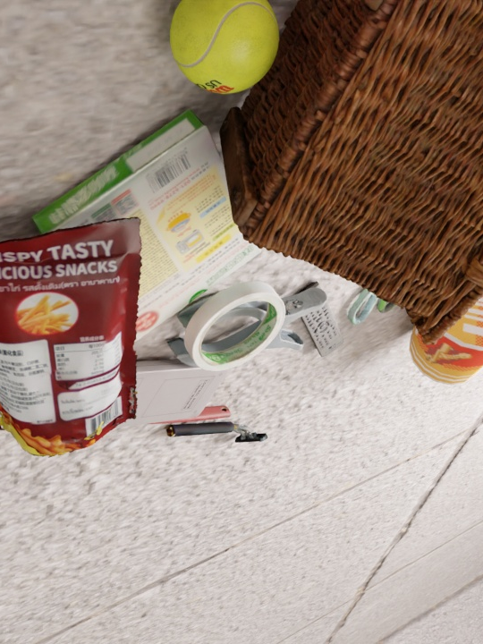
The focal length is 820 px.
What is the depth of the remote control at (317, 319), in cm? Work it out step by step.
Edge pixels: (299, 291), (338, 347)
Physical size across the view ≈ 7.3 cm
Size in the image = √((338 − 299)² + (347 − 291)²) = 68 px
Distance = focal length × physical size / size in the image = 820 × 7.3 / 68 = 88.0 cm
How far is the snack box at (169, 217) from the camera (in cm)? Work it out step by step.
Edge pixels: (39, 232), (200, 122)
Physical size across the view ≈ 14.6 cm
Size in the image = √((200 − 39)² + (232 − 122)²) = 195 px
Distance = focal length × physical size / size in the image = 820 × 14.6 / 195 = 61.4 cm
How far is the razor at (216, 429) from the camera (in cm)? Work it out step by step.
Edge pixels: (167, 426), (266, 434)
Physical size across the view ≈ 11.0 cm
Size in the image = √((266 − 167)² + (434 − 426)²) = 99 px
Distance = focal length × physical size / size in the image = 820 × 11.0 / 99 = 91.1 cm
